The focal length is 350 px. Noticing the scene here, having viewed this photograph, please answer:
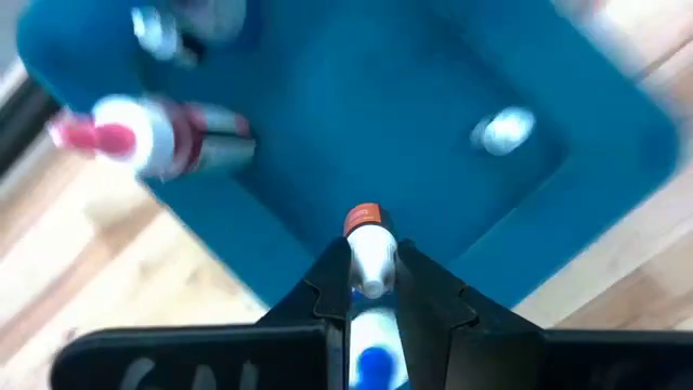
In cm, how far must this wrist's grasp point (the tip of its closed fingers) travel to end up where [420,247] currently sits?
12.0

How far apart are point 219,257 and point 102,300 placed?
15.1 centimetres

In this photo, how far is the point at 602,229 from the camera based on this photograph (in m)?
0.15

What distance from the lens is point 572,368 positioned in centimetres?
3.6

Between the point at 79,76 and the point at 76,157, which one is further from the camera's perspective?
the point at 76,157

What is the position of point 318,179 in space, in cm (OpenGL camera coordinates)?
(-1.9, 1.2, -22.5)

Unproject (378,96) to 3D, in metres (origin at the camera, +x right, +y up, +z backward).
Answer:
(0.018, 0.062, -0.214)

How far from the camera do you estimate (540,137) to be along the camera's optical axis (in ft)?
0.68

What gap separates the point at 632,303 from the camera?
0.22 metres

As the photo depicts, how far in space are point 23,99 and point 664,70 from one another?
0.39 m

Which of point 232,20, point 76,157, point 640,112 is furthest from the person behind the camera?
point 76,157

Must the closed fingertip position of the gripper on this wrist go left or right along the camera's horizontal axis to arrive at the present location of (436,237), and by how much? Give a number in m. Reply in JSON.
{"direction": "right", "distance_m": 0.045}

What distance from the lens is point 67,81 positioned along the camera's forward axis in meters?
0.16

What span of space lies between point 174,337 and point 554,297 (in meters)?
0.24

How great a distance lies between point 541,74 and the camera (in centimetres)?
18.9

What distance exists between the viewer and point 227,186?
0.21m

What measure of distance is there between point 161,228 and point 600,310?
0.957 ft

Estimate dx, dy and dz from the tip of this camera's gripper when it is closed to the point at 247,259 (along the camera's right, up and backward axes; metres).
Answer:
(-0.062, -0.012, -0.067)

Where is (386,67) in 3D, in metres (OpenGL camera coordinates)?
(0.022, 0.079, -0.211)

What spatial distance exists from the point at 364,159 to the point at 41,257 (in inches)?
9.59

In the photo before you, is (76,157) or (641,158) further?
(76,157)

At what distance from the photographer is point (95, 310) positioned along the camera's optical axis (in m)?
0.25

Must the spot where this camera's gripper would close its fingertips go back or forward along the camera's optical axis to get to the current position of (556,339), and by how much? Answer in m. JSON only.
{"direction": "back", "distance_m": 0.074}

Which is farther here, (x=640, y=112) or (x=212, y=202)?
(x=212, y=202)

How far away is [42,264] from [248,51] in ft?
0.70

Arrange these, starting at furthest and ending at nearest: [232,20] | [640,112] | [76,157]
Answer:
[76,157], [232,20], [640,112]

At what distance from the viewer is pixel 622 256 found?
0.21m
